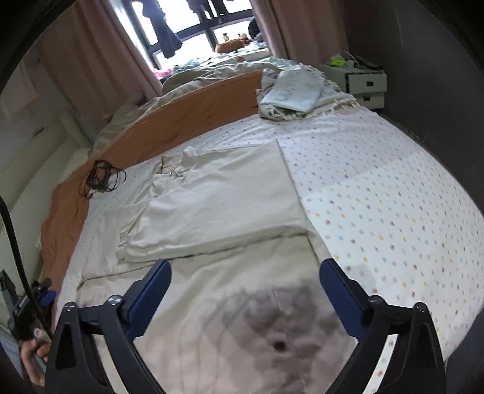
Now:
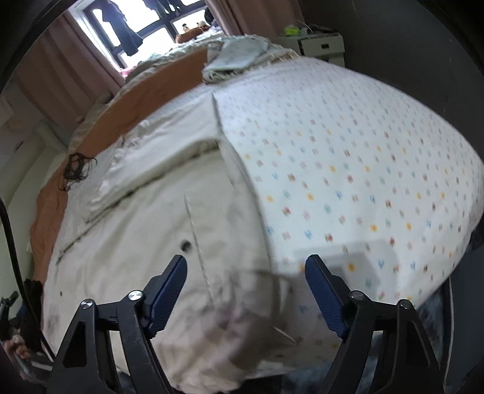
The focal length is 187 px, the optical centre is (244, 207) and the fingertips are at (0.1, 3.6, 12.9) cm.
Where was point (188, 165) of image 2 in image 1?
[269, 246]
